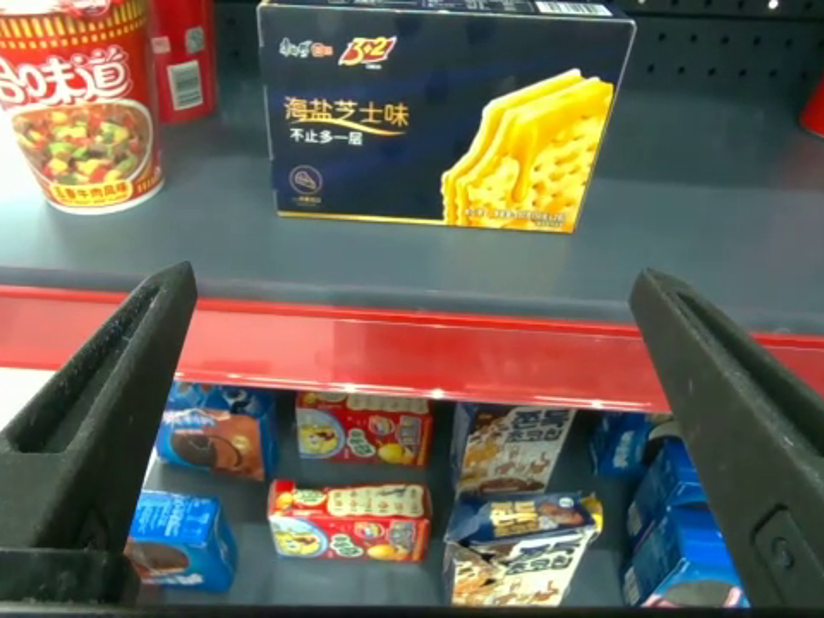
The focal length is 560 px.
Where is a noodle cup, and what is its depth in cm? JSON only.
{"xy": [57, 50], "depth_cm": 23.5}
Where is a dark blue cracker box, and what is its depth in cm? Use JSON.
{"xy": [181, 548], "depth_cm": 47.8}
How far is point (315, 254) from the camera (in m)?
0.260
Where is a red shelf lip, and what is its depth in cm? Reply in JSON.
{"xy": [469, 357], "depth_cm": 23.9}
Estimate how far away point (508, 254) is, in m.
0.262
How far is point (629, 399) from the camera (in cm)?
23.7
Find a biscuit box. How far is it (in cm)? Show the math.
Location: (440, 96)
Opposite edges: (266, 115), (608, 115)
Size in the image = 608 - 266 = 342 px
True size ≈ 15.1 cm
Distance from the camera = focal length × true size / size in the image = 560 × 15.1 / 342 = 24.7 cm
